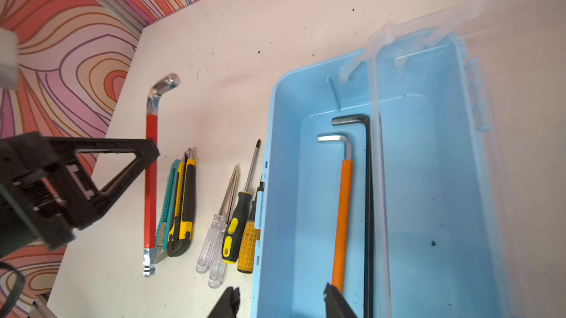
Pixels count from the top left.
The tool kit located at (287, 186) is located 5.5 inches from the end effector's fingertips.
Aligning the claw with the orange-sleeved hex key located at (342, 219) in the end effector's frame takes 2.7 inches right and 1.7 inches down.
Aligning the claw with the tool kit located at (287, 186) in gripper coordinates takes 0.5 inches right and 0.8 inches down.
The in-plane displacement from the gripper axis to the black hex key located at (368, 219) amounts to 3.7 inches right and 1.5 inches down.
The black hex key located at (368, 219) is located 5.7 inches from the end effector's fingertips.
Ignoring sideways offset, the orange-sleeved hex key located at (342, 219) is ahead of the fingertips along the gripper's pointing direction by 4.3 inches.
